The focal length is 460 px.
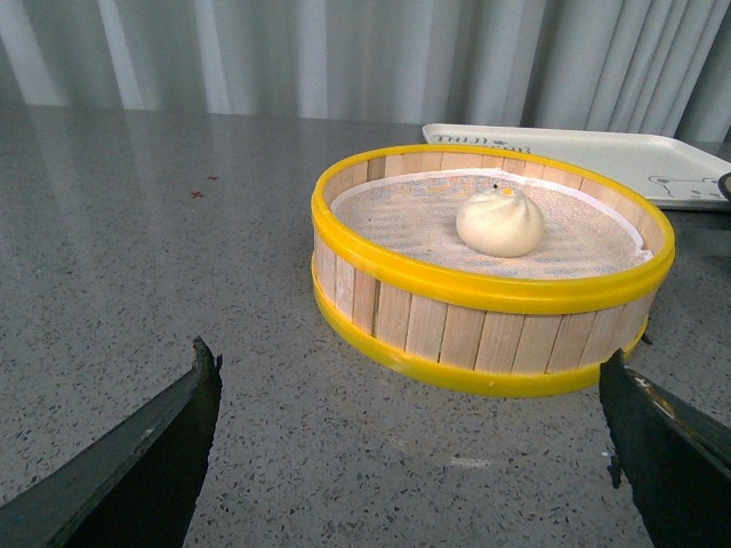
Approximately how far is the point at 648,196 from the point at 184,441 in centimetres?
54.0

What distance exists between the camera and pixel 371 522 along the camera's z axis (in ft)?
0.565

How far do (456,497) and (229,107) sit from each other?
0.694 metres

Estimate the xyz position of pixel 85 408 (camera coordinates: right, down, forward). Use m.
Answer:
(-0.132, 0.060, 0.212)

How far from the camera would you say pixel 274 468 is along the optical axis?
0.622 ft

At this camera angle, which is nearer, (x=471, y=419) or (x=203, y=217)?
(x=471, y=419)

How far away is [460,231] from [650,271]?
0.393 ft

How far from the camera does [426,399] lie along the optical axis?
0.228 metres

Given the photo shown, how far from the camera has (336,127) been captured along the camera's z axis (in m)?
0.701

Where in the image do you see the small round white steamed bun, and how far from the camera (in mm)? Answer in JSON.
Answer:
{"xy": [498, 220], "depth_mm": 291}

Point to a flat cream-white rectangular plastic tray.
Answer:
(616, 154)

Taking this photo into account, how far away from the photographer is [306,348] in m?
0.255

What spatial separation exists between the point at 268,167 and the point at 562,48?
49.2 centimetres

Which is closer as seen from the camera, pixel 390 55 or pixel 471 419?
pixel 471 419

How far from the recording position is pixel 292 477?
186 mm

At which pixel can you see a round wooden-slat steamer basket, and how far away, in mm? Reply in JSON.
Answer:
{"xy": [480, 291], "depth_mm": 201}

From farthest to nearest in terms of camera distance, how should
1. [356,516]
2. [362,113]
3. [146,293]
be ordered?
[362,113] > [146,293] > [356,516]

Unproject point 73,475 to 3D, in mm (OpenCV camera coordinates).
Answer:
(-42, 28, 65)

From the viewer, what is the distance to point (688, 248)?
0.394m

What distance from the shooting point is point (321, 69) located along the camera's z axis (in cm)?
69.6
